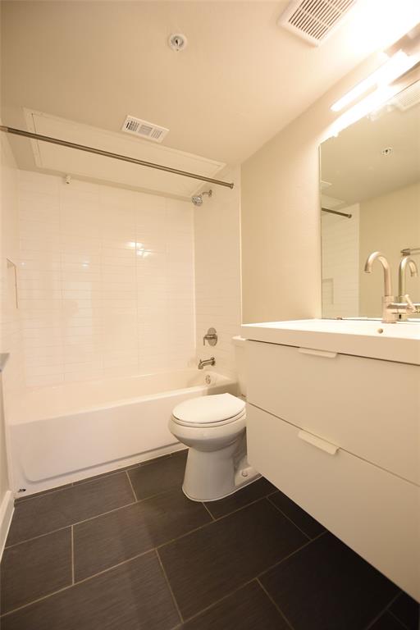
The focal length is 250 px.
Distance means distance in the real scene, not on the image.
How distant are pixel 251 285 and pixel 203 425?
1086mm

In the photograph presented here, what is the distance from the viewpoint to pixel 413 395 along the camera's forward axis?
56cm

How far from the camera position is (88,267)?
2.28 m

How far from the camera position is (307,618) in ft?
2.66

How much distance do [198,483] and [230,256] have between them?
164cm

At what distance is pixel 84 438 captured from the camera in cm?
153

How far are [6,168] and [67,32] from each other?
38.4 inches

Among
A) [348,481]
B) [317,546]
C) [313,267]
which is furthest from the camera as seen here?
[313,267]

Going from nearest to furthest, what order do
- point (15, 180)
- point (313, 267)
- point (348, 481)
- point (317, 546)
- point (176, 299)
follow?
point (348, 481) < point (317, 546) < point (313, 267) < point (15, 180) < point (176, 299)

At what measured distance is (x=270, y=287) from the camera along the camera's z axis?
1.75 meters

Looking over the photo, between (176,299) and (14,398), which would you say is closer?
(14,398)

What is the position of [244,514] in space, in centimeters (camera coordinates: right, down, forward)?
(17, 98, 123)

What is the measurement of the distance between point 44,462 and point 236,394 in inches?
51.8

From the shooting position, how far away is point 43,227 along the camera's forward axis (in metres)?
2.11

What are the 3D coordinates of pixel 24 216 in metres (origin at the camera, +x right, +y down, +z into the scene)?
(-1.51, -0.81, 2.04)

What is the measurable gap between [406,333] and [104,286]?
2274 millimetres

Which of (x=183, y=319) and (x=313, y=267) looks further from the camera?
(x=183, y=319)

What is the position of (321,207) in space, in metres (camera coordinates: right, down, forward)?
(0.62, -0.61, 1.40)

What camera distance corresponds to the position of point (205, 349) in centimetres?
258

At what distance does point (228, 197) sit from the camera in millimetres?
2148

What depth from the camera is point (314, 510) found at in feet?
2.63

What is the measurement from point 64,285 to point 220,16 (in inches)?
78.9
